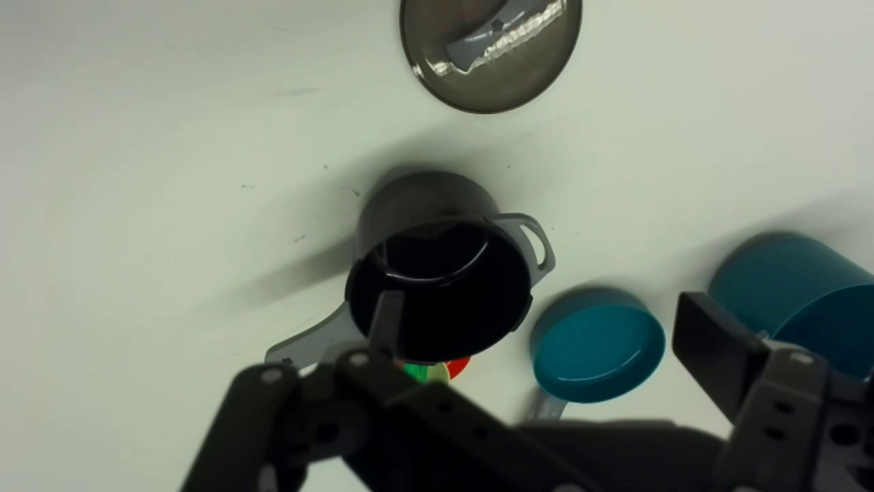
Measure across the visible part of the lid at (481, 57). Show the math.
Physical size: about 10.7 cm
Edges: (406, 57), (570, 57)
Size in pixels = 570 - 406 = 164 px
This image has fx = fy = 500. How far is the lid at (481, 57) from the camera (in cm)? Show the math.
Distance from the camera = focal length * physical size / size in pixels = 500 * 10.7 / 164 = 32.6 cm
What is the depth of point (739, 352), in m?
0.126
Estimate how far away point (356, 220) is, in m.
0.376
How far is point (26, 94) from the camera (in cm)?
31.1
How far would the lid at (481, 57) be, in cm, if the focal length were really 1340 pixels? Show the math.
Distance from the camera = focal length * physical size / size in pixels = 1340 * 10.7 / 164 = 87.4 cm
